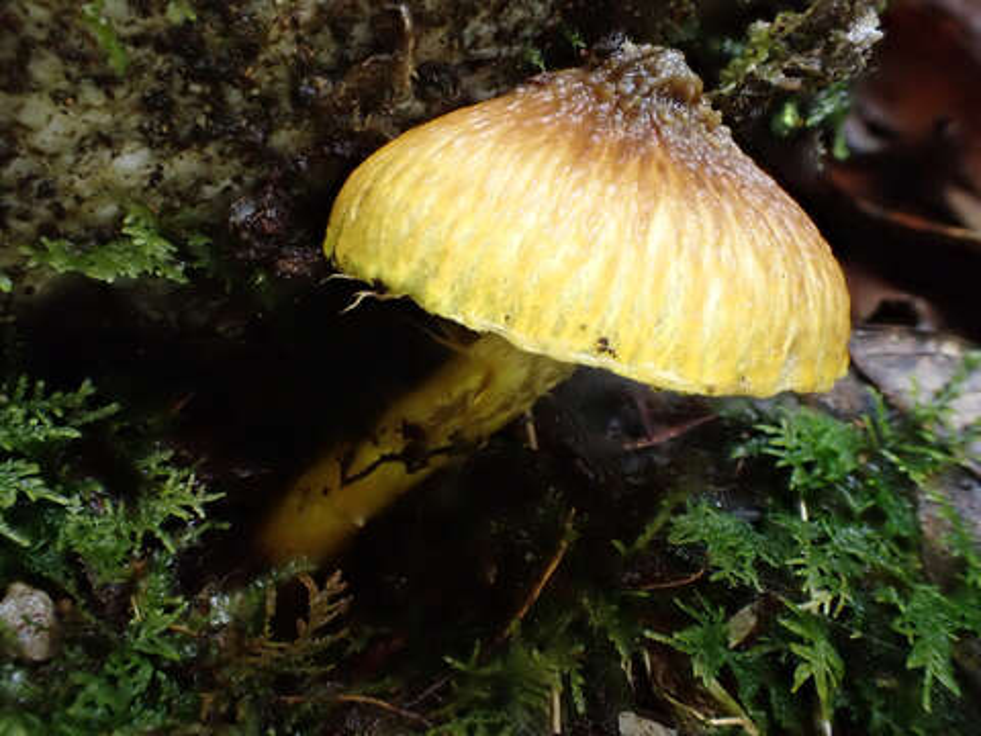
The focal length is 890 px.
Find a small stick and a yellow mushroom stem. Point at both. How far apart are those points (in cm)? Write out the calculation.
Small stick: at (385, 706), depth ≈ 5.1 cm
Yellow mushroom stem: at (407, 446), depth ≈ 5.7 cm
Difference across the image ≈ 1.4 cm
Depth difference = 5.7 − 5.1 = 0.6 cm
Straight-line distance = √(difference across the image² + depth difference²) = √(1.4² + 0.6²) = 1.5 cm
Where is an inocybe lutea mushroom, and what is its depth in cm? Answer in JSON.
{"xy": [573, 268], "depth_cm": 4.0}
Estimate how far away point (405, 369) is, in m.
0.064
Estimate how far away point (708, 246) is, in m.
0.041
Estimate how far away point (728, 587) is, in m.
0.057
